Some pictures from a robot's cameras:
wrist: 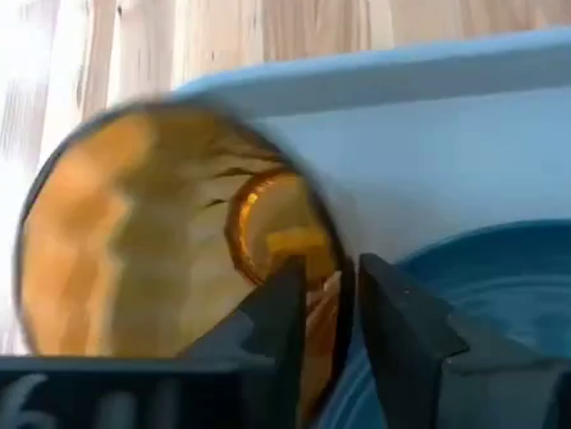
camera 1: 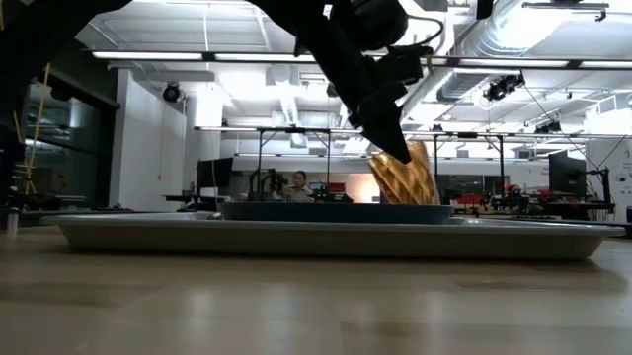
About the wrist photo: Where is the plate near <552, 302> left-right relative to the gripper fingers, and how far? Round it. right 4 inches
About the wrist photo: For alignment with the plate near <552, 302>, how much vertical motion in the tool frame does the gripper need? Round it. down 2 inches
